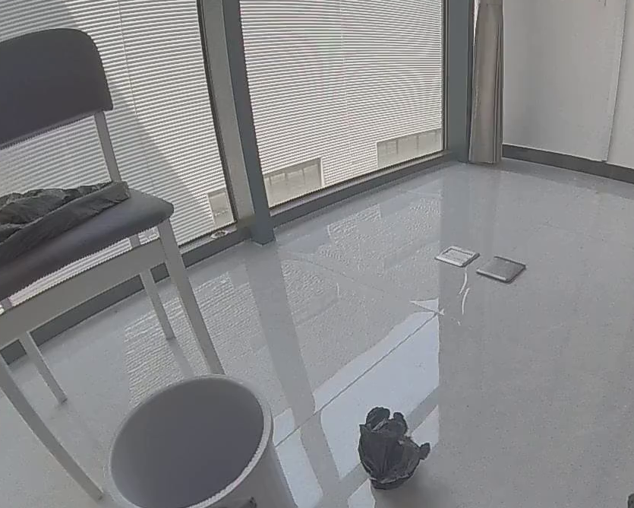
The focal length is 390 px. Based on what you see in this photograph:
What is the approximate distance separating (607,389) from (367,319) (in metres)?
0.624

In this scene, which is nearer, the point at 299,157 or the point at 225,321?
the point at 225,321

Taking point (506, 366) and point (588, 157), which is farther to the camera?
point (588, 157)

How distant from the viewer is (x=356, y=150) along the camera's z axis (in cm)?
200.1

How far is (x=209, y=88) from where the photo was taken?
146.8cm

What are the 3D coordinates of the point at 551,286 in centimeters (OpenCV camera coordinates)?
(69.3, 8.5, 102.8)

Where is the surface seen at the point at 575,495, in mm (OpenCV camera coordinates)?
(406, 397, 470)

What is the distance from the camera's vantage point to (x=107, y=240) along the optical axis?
598 millimetres

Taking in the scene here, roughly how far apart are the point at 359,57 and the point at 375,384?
5.322 feet

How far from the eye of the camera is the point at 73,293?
58.4 cm

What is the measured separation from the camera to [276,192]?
1769mm

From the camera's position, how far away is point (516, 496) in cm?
50.7

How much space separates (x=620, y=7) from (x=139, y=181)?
2.435 m

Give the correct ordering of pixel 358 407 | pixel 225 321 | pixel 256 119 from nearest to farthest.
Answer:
pixel 358 407 → pixel 225 321 → pixel 256 119

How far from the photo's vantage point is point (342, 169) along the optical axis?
1.976 m

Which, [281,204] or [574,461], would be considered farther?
[281,204]

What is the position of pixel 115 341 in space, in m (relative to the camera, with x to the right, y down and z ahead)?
(-0.611, 0.238, 1.151)

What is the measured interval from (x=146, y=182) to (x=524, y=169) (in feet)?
6.556

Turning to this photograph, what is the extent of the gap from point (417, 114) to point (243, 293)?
5.138 ft

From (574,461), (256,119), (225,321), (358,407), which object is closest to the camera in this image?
(574,461)

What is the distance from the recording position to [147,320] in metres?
1.228

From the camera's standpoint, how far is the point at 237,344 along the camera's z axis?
3.395 ft

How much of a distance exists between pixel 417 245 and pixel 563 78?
1.568 m
